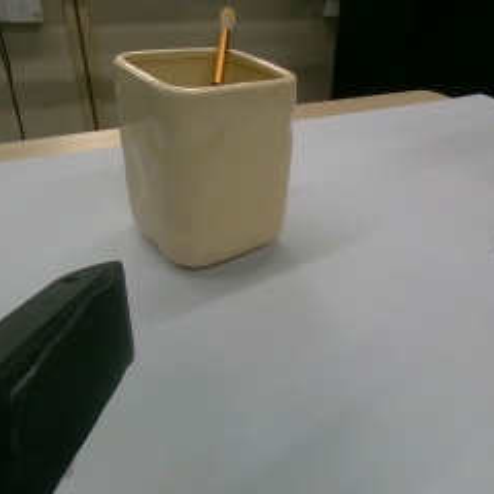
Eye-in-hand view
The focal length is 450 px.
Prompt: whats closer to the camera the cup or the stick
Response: The cup.

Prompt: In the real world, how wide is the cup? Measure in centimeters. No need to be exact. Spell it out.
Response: Ten centimetres.

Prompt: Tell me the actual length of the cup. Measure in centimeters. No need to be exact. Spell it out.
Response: Fourteen centimetres.

